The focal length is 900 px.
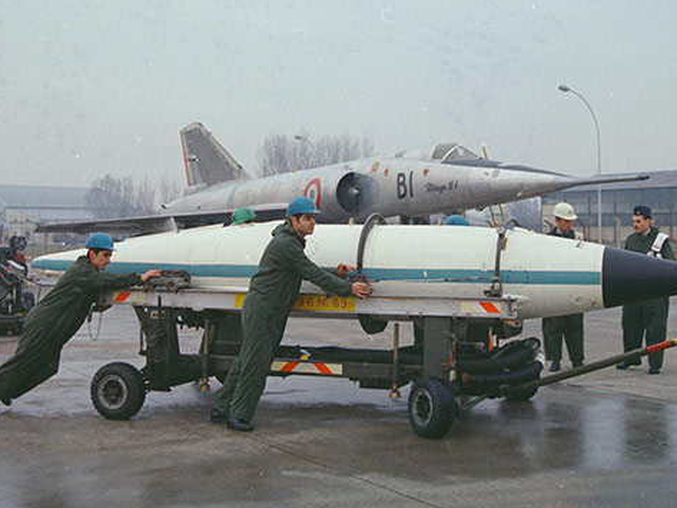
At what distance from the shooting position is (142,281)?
26.9 ft

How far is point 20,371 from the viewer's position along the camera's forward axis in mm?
8196

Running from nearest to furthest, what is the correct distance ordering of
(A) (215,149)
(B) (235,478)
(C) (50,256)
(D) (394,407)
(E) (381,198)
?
(B) (235,478) < (D) (394,407) < (C) (50,256) < (E) (381,198) < (A) (215,149)

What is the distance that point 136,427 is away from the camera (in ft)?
24.9

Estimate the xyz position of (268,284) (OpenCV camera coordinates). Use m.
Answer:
(-0.57, 0.25, 7.50)

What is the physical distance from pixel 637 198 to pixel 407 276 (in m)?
64.0

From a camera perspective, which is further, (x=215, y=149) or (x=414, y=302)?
(x=215, y=149)

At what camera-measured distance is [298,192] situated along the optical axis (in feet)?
59.8

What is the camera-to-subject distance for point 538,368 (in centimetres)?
740

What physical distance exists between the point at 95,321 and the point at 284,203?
4.39 m

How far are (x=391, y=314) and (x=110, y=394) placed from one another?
8.49 ft

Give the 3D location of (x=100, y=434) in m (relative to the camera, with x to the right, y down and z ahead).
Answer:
(-1.88, 1.43, 7.30)

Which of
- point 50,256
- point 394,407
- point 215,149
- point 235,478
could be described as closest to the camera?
point 235,478

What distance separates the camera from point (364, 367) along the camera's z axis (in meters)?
7.53

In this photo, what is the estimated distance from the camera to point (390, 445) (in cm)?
675

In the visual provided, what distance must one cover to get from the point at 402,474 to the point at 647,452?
1.87 meters

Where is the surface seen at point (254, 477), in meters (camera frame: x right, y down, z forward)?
(-0.54, 1.43, 5.82)

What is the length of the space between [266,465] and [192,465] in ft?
1.64

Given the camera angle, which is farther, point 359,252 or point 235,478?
point 359,252

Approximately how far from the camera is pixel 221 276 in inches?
326

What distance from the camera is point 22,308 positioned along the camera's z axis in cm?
1486

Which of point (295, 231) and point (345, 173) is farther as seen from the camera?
point (345, 173)

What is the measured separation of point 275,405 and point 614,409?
3.13m
